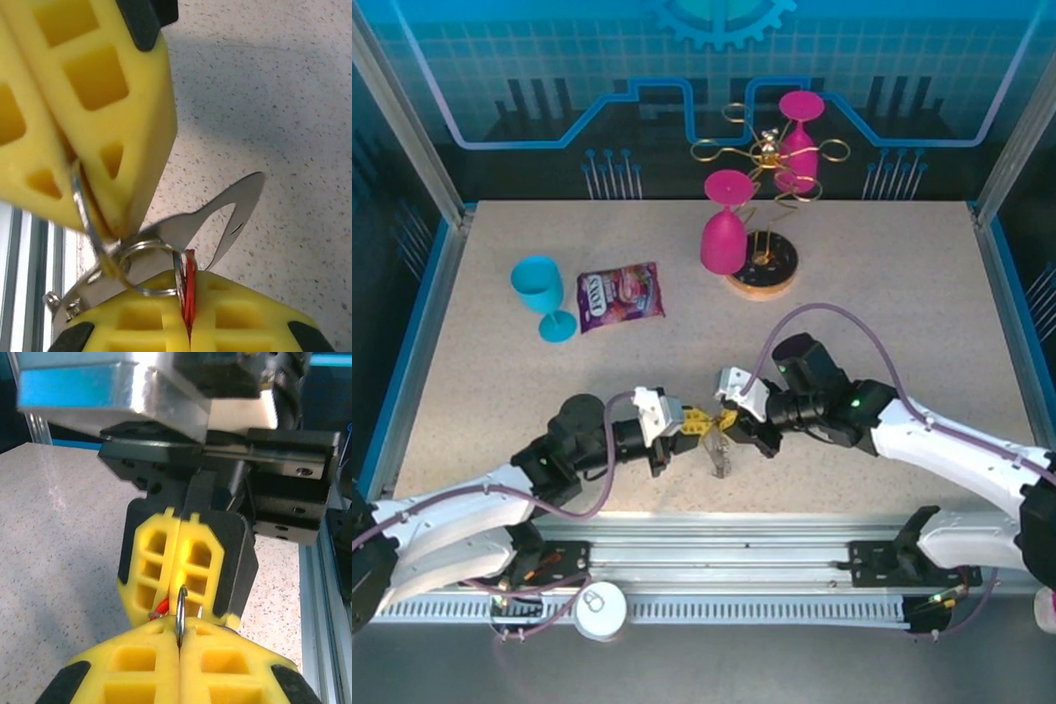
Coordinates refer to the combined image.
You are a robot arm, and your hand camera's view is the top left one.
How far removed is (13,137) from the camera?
6.2 centimetres

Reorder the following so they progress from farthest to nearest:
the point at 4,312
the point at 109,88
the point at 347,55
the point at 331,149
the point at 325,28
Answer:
the point at 325,28, the point at 347,55, the point at 331,149, the point at 4,312, the point at 109,88

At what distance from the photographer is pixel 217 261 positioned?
0.744 feet

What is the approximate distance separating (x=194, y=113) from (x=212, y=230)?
11.6cm

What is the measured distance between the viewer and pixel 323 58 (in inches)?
12.13

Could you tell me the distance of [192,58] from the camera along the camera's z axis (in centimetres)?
32.9

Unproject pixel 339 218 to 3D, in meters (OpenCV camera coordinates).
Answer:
(0.126, 0.033, 0.233)

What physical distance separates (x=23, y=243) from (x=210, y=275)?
21.8 centimetres

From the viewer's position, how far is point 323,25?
0.33 metres

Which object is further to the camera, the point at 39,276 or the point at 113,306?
the point at 39,276

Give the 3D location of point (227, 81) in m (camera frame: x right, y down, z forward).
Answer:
(0.052, -0.096, 0.308)

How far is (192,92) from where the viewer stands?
307mm

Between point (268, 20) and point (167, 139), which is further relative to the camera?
point (268, 20)

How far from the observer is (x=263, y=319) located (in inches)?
2.57

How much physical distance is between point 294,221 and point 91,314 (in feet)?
0.66

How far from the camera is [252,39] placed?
33.2cm

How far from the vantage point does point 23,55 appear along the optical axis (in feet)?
0.18

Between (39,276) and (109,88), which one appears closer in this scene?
(109,88)

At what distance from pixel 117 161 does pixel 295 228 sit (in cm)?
20.6

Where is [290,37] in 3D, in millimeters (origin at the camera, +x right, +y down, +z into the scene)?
(125, -150, 326)

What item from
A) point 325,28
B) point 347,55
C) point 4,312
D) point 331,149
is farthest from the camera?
point 325,28

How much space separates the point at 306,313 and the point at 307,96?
0.635 feet

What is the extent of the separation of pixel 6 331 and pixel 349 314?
0.24 m
